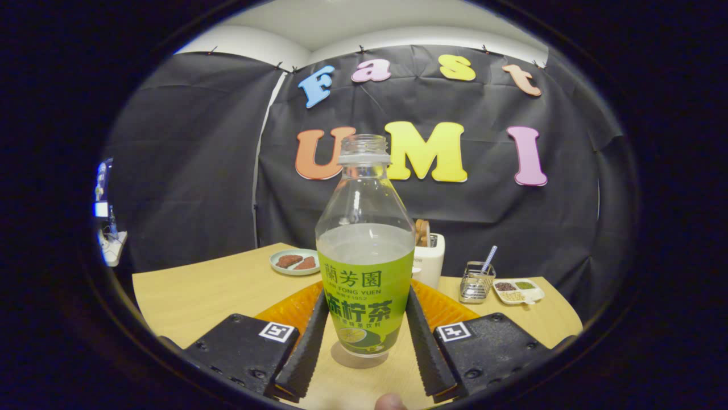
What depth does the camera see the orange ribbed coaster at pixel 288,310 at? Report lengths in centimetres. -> Close to 8.9 centimetres.
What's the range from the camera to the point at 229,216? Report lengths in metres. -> I'd estimate 0.785 metres.
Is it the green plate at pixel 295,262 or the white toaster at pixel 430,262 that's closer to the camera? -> The white toaster, I think.
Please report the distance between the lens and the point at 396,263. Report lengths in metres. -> Maybe 0.098 metres.
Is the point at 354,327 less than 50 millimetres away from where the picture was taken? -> No
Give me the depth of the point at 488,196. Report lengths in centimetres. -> 57.4 centimetres, roughly.
